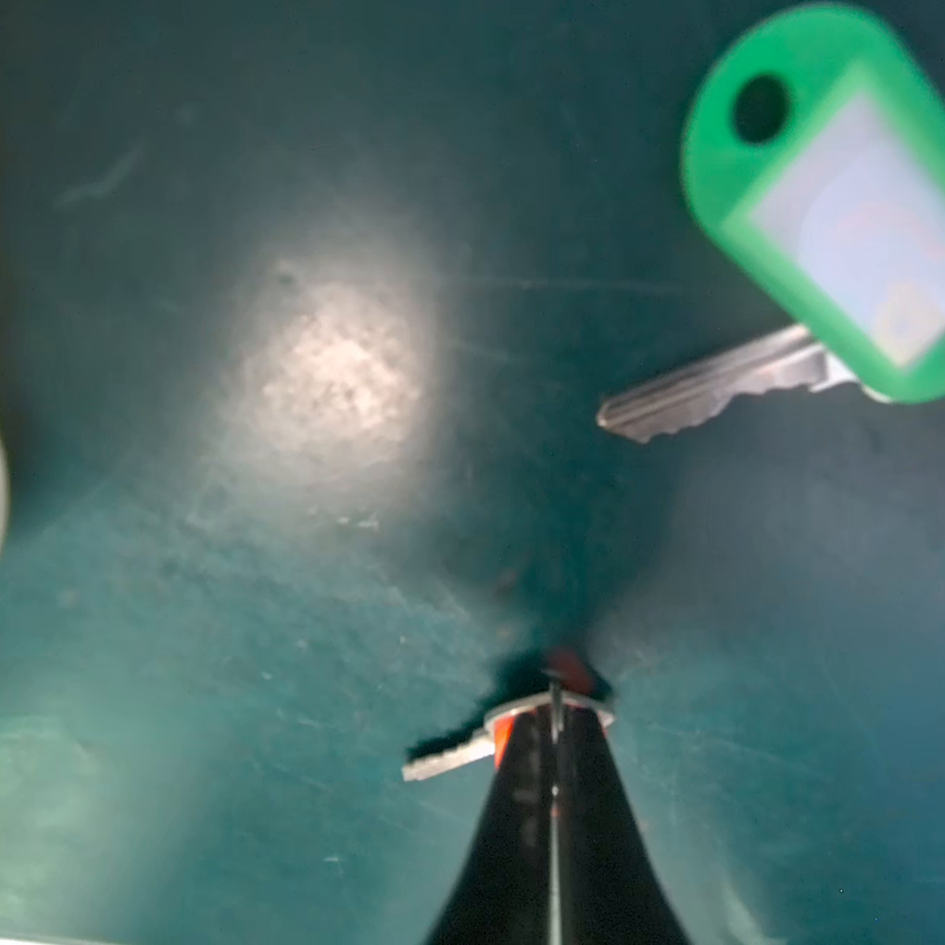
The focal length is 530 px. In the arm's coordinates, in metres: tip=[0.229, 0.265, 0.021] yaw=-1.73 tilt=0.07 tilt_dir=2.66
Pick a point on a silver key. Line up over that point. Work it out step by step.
Silver key: at (779, 362)
Spot straight below the gripper: (560, 714)
Offset right in the picture: about 0.027 m
Offset up in the picture: about 0.066 m
Picture right, in the arm's axes = (cos(yaw), sin(yaw)) = (cos(-1.73), sin(-1.73)) = (-0.159, -0.987)
Picture up, in the arm's axes = (-sin(yaw), cos(yaw)) = (0.987, -0.159)
Move = offset right * picture right + offset up * picture up = 0.027 * (-0.159, -0.987) + 0.066 * (0.987, -0.159) = (0.061, -0.037) m
Target = tip + move = (0.229, 0.265) + (0.061, -0.037) = (0.290, 0.228) m
Distance to move = sqrt(0.061^2 + (-0.037)^2) = 0.071 m
Lined up before the move (within 0.02 m)? 0.071 >= 0.02, so no
